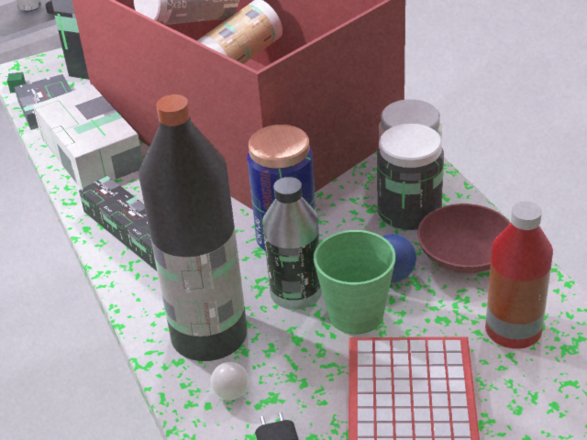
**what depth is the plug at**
About 102.3 cm.

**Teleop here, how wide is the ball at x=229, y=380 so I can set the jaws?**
About 3.8 cm.

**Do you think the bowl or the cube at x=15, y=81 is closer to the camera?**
The bowl.

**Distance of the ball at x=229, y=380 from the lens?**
About 105.7 cm.

